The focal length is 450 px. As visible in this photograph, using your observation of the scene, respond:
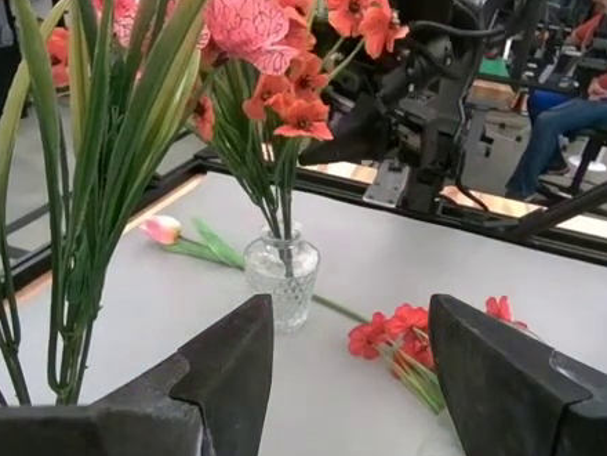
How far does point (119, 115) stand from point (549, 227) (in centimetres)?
63.6

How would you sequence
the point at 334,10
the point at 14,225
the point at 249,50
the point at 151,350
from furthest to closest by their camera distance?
the point at 14,225, the point at 151,350, the point at 334,10, the point at 249,50

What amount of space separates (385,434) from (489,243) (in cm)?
36.7

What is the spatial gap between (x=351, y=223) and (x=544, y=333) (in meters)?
0.286

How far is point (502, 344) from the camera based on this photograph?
76 millimetres

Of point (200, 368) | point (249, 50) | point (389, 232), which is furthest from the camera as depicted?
point (389, 232)

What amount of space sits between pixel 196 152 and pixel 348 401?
0.523m

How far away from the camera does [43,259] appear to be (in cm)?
49.5

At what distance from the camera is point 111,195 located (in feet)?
0.463

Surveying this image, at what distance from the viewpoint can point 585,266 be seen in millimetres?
601

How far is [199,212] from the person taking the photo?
2.082ft

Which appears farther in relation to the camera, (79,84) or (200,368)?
(79,84)

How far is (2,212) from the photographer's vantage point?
155mm

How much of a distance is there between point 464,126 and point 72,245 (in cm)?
54.6

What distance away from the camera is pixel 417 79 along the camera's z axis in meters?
0.423

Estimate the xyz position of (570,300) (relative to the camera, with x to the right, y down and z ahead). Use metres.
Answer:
(0.325, 0.088, 0.533)

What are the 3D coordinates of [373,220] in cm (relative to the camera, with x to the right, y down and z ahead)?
(10.3, -1.1, 65.9)

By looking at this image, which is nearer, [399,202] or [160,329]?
[160,329]

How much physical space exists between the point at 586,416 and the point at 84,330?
0.162 metres

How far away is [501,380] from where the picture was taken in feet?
0.236

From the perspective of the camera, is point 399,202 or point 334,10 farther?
point 399,202

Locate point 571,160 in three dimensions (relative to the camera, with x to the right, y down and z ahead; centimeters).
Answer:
(175.9, -43.8, 289.3)

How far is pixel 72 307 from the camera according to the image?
161mm
